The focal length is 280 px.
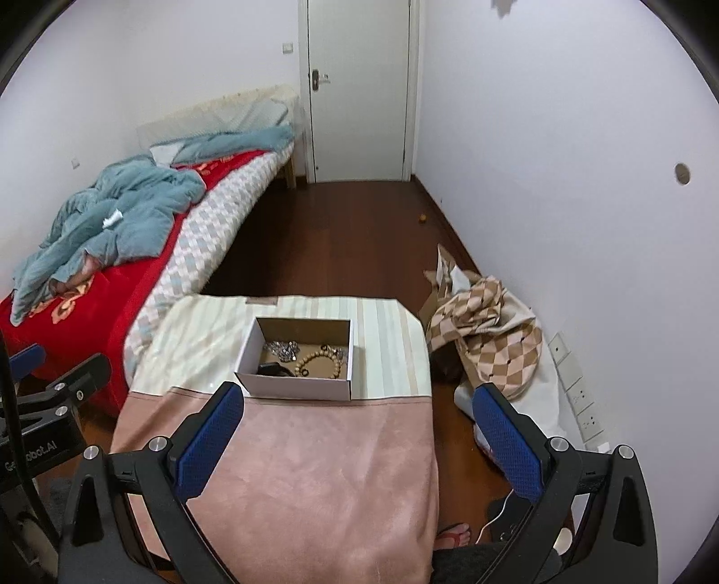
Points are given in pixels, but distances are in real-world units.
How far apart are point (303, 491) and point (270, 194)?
2272 mm

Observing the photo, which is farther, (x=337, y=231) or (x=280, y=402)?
(x=337, y=231)

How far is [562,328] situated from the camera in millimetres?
684

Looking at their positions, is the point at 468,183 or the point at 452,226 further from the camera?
the point at 452,226

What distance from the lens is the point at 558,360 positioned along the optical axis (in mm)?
692

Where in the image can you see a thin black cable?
(11, 427)

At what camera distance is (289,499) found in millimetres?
317

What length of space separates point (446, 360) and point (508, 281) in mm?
445

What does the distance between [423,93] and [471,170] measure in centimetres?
104.0

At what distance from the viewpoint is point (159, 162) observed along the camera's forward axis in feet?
5.07

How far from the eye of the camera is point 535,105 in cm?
60.5

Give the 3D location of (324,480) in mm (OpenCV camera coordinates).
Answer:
(-48, 254, 342)

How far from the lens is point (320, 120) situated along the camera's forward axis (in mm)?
1895

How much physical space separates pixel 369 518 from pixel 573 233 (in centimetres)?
84.1

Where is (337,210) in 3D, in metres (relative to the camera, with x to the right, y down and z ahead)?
(-0.141, -0.668, 1.882)

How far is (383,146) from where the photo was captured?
2.10 m

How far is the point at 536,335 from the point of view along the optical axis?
0.69m

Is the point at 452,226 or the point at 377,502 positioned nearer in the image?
the point at 377,502
